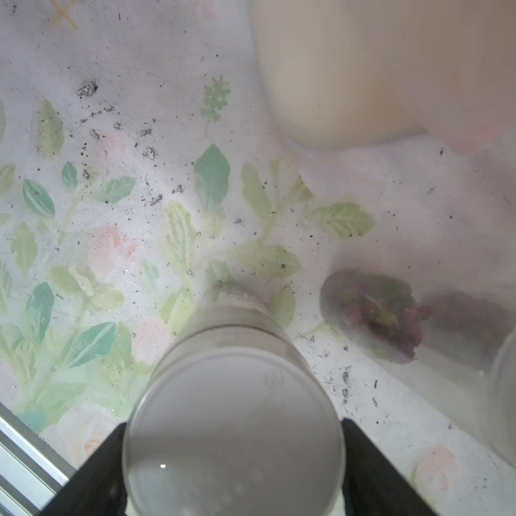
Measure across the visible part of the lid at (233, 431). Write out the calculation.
True size ~ 6.2 cm
Opposite edges: (127, 431), (341, 431)
Size in the image = 341 - 127 = 214 px
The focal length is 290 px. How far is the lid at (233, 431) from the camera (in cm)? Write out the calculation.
Depth = focal length * true size / size in the image = 290 * 6.2 / 214 = 8.4 cm
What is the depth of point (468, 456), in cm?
25.7
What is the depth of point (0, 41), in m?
0.233
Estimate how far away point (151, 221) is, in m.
0.243
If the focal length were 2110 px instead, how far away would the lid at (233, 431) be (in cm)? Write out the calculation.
Depth = focal length * true size / size in the image = 2110 * 6.2 / 214 = 61.1 cm
